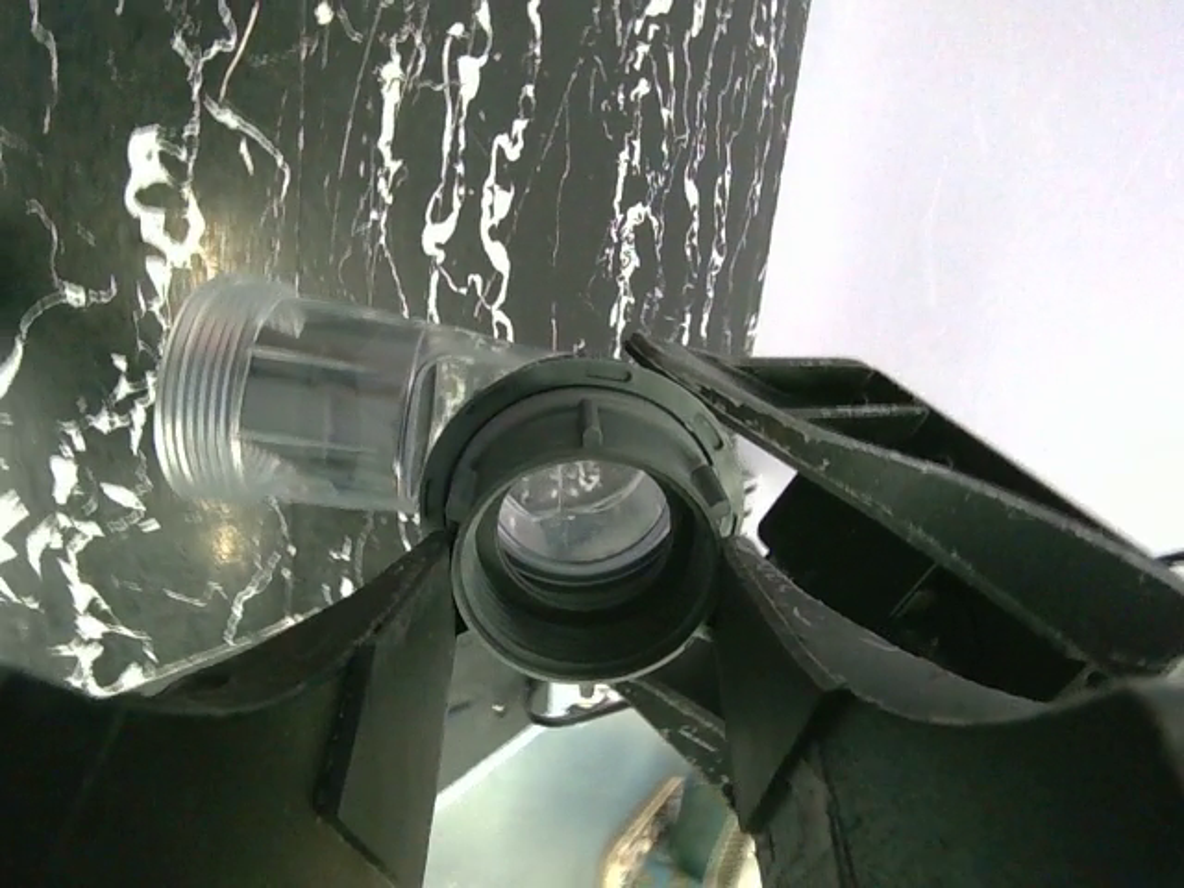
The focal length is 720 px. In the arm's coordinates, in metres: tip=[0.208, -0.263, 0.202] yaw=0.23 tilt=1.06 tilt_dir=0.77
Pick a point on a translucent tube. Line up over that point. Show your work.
Translucent tube: pixel (280, 407)
Spot straight below the gripper: (530, 524)
Offset right in the image: about -0.022 m
Offset up in the image: about 0.023 m
Image right, in the arm's axes = (cos(yaw), sin(yaw)) = (cos(0.23), sin(0.23)) = (0.974, 0.228)
Image up, in the arm's axes = (-sin(yaw), cos(yaw)) = (-0.228, 0.974)
Move = offset right * image right + offset up * image up = -0.022 * (0.974, 0.228) + 0.023 * (-0.228, 0.974) = (-0.027, 0.017) m
Target = tip + move = (0.208, -0.263) + (-0.027, 0.017) = (0.181, -0.246) m
Distance to move = sqrt((-0.027)^2 + 0.017^2) = 0.032 m
Lined up already (within 0.02 m)? 0.032 >= 0.02, so no
